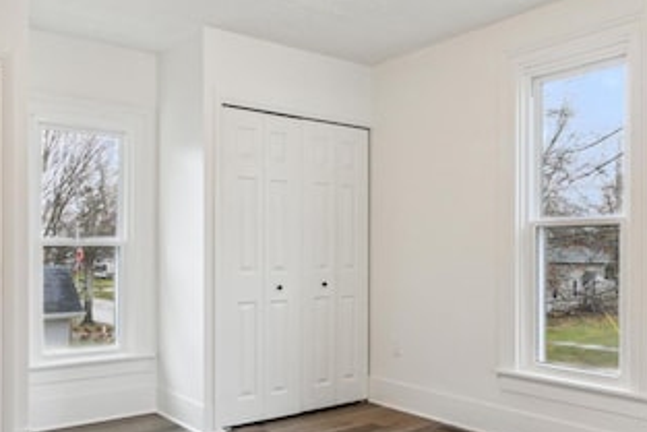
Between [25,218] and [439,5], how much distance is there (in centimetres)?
266

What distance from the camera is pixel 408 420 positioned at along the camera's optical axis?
14.4 feet

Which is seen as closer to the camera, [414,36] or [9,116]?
[9,116]

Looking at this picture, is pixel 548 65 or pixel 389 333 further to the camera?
pixel 389 333

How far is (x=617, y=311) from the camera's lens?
3498 millimetres

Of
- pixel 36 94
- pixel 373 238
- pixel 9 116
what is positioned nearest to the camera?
pixel 9 116

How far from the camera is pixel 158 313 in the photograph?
4645mm

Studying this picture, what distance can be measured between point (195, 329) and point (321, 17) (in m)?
2.16

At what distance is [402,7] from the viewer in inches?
153

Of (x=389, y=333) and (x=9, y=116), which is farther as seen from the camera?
(x=389, y=333)

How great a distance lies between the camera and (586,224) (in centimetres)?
368

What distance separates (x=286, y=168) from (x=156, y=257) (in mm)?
1160

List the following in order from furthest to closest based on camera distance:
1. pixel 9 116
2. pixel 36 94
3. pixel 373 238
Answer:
pixel 373 238
pixel 36 94
pixel 9 116

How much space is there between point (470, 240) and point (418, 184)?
64 cm

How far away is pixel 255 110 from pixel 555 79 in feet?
6.36

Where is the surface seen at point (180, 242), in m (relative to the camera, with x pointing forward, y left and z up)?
(4.40, 0.98, -0.19)

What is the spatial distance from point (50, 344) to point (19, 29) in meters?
2.03

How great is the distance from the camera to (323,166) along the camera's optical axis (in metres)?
4.78

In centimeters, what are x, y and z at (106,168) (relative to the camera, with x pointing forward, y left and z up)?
(457, 154, 33)

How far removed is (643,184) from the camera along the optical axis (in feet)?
11.0

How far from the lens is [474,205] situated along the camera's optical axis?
4.24 meters

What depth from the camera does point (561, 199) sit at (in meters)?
3.84

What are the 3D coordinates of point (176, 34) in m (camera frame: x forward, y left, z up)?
(4.30, 0.97, 1.19)
